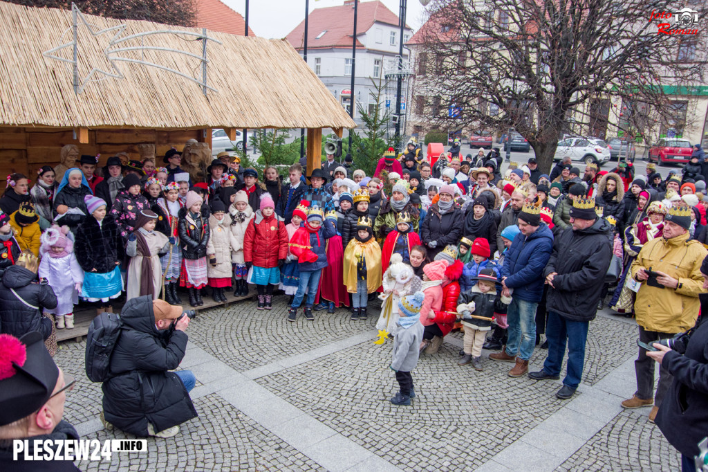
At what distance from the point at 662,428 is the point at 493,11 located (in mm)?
13085

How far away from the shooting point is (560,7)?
1301 centimetres

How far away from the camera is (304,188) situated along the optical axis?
349 inches

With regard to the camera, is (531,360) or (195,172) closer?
(531,360)

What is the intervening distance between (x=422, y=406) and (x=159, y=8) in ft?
52.8

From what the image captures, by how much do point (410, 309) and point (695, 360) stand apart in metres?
2.44

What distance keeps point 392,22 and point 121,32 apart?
43.4 meters

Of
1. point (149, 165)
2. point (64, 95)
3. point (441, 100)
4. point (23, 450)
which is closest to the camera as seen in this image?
point (23, 450)

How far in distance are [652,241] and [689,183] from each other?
16.4ft

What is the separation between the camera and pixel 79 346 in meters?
6.38

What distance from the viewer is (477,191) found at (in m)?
9.66

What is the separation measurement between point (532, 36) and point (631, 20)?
94.4 inches

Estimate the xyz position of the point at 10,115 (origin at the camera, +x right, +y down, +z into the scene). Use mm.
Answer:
(-4381, -1536, 6418)

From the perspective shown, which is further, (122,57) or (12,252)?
(122,57)

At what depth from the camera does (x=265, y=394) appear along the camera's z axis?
5445 millimetres

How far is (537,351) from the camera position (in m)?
6.83

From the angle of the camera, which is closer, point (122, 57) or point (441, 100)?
point (122, 57)

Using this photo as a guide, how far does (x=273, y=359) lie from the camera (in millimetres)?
6262

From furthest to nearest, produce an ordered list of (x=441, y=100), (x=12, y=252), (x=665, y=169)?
1. (x=665, y=169)
2. (x=441, y=100)
3. (x=12, y=252)

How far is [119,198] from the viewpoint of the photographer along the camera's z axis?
699 centimetres

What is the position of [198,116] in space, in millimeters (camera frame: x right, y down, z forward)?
(-2504, -1915, 8094)

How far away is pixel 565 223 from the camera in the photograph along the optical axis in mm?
8695

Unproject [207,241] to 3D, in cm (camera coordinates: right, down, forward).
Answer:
(-219, 8, 754)
